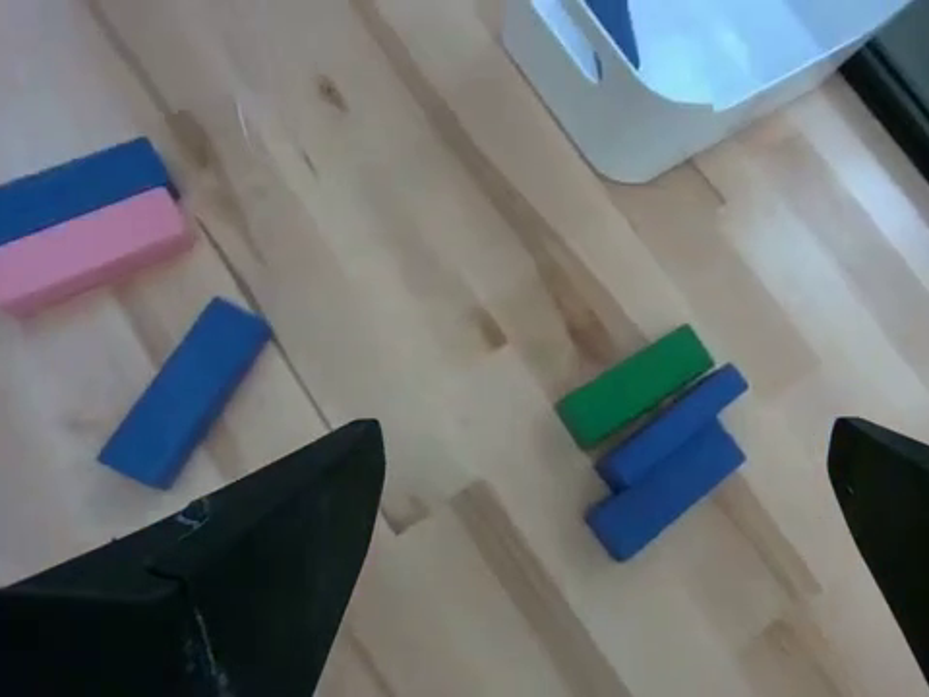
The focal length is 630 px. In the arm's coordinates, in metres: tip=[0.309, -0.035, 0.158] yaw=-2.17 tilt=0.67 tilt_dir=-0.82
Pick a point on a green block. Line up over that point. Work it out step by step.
Green block: at (633, 384)
Going straight down, the gripper lands at: (517, 501)
Gap right in the picture ≈ 0.051 m
Gap up in the picture ≈ 0.052 m
Picture right, in the arm's axes = (cos(yaw), sin(yaw)) = (cos(-2.17), sin(-2.17)) = (-0.564, -0.826)
Picture up, in the arm's axes = (-sin(yaw), cos(yaw)) = (0.826, -0.564)
Move = gap right × picture right + gap up × picture up = 0.051 × (-0.564, -0.826) + 0.052 × (0.826, -0.564) = (0.014, -0.071) m
Goal = tip + move = (0.309, -0.035) + (0.014, -0.071) = (0.323, -0.106) m
Length of the move = √(0.014² + (-0.071)²) = 0.072 m
Lined up already (within 0.02 m)? 0.072 ≥ 0.02, so no
